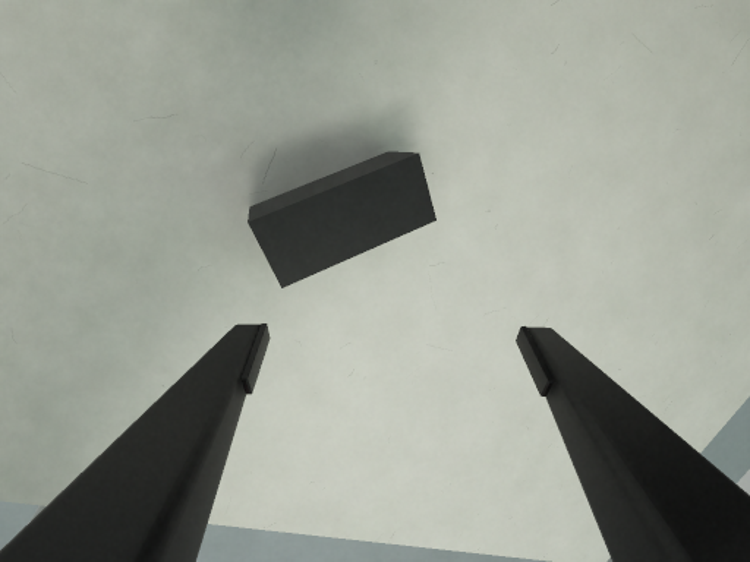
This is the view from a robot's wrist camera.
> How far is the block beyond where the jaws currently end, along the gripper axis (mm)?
103 mm.
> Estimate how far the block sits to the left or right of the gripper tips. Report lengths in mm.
Left by 23 mm.
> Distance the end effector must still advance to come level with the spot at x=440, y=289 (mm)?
157 mm.
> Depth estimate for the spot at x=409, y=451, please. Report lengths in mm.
351 mm.
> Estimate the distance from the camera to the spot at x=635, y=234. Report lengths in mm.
340 mm.
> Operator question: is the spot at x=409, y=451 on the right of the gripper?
Yes.
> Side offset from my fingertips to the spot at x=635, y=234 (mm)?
Right by 250 mm.
